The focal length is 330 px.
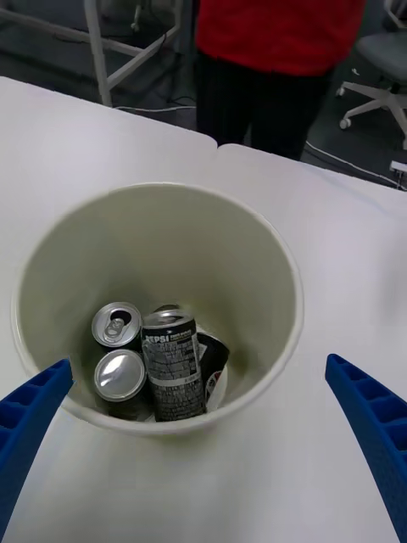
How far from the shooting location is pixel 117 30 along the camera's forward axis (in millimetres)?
2754

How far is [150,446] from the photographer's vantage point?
382 millimetres

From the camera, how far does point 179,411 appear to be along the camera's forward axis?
28.3 centimetres

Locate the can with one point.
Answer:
(173, 366)

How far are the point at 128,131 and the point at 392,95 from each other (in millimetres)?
2120

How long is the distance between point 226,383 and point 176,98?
2273mm

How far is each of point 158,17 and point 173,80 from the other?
38.22 inches

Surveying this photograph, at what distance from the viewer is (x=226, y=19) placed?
0.735m

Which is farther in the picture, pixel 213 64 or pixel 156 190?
pixel 213 64

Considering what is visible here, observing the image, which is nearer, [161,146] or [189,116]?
[161,146]

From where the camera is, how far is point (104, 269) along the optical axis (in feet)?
1.129

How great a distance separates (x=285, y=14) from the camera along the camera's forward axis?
0.681 metres

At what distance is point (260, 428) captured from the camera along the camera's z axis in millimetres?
400

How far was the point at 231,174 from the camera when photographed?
65.3cm

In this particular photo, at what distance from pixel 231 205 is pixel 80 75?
8.504 ft

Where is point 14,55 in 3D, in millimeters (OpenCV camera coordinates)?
(-1387, -1609, 2442)

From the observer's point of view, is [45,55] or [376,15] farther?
[45,55]

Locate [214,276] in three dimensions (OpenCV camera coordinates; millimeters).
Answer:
(14, 3, 365)
